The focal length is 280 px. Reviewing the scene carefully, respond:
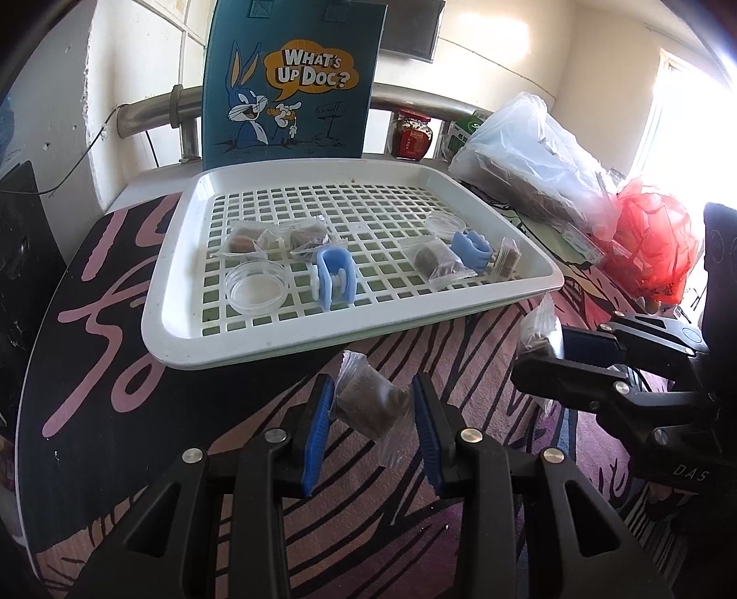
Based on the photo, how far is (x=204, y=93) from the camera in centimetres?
24.7

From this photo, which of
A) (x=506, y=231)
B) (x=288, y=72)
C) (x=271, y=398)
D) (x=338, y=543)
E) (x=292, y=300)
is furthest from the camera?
(x=288, y=72)

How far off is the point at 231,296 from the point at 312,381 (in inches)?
2.85

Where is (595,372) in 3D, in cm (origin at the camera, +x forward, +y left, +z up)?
(8.3, -8.9, -2.5)

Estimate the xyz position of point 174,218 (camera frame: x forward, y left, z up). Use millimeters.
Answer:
(176, 155, 72)

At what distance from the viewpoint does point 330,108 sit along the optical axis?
34.9cm

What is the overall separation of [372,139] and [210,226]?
1.50 metres

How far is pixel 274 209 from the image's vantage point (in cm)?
24.9

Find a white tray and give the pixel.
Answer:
(166, 332)

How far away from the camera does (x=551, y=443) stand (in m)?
0.14

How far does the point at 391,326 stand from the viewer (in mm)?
138

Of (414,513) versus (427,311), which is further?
(427,311)

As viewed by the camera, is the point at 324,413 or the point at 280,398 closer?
the point at 324,413

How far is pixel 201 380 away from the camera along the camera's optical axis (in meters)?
0.13

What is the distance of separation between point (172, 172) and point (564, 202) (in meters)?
0.63

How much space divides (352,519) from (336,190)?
300 mm

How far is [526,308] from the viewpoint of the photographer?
8.87 inches

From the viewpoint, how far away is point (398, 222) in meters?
0.27
